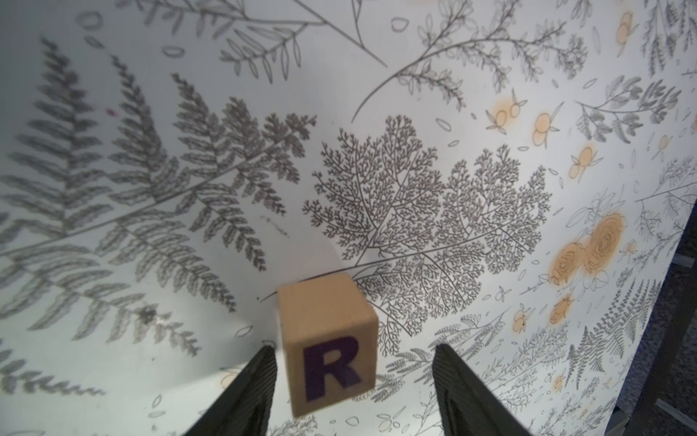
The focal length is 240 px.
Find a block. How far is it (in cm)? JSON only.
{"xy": [327, 314], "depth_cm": 8.0}
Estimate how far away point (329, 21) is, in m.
0.079
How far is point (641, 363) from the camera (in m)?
0.309
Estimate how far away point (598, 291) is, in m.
0.201
